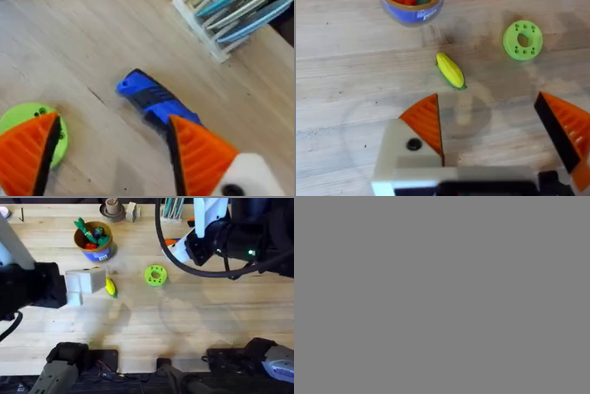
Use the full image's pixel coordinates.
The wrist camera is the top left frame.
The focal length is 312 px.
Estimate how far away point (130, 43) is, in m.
0.464
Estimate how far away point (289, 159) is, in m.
0.486
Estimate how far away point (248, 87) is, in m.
0.498
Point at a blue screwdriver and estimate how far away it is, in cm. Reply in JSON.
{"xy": [154, 101], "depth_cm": 41.1}
